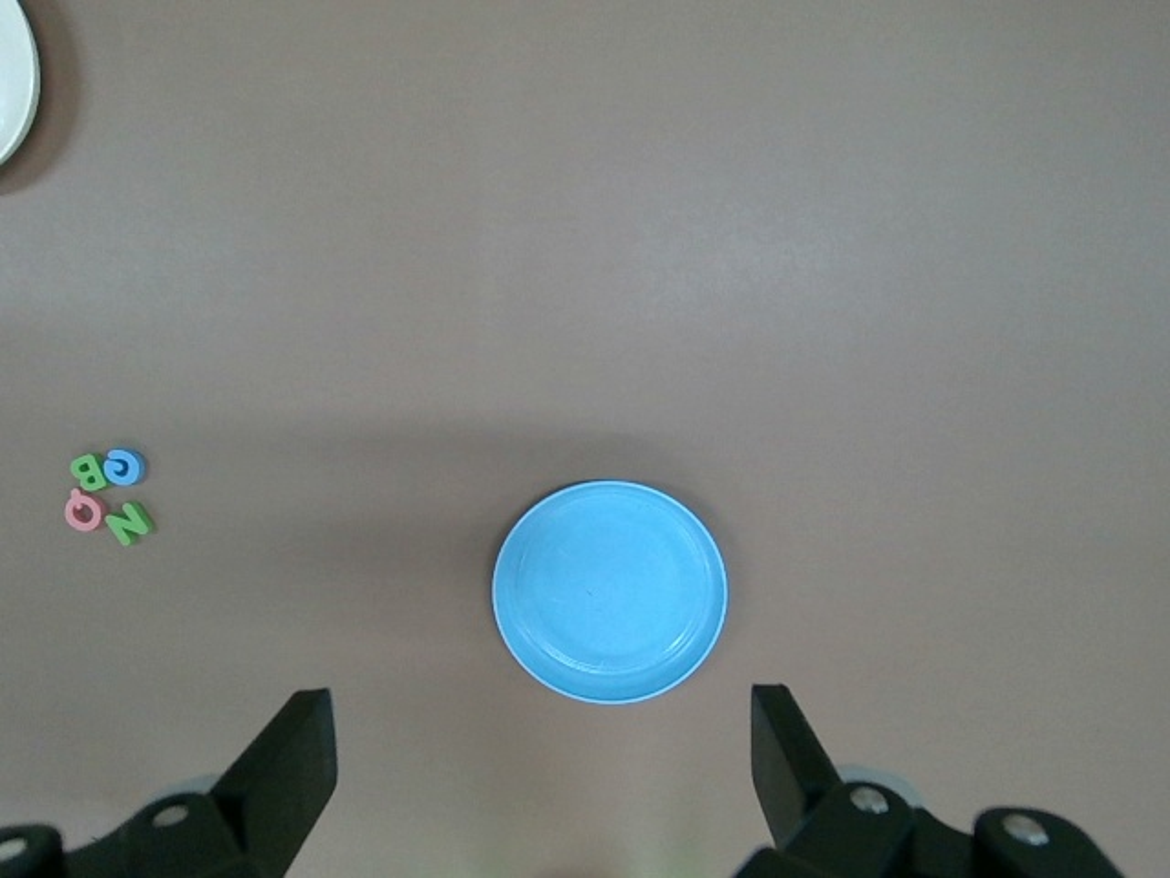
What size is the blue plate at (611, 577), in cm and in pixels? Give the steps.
Physical size ~ 19.6 cm
Edge pixels: (494, 592), (726, 592)
Apparent size = 726 - 494 = 232 px
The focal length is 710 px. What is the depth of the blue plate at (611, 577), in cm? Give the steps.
Depth = focal length * physical size / apparent size = 710 * 19.6 / 232 = 60.0 cm
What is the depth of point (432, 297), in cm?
58.5
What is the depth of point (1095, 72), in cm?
53.9
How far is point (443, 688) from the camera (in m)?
0.640
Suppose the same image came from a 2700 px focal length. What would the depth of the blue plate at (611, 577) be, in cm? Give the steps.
Depth = focal length * physical size / apparent size = 2700 * 19.6 / 232 = 228.1 cm
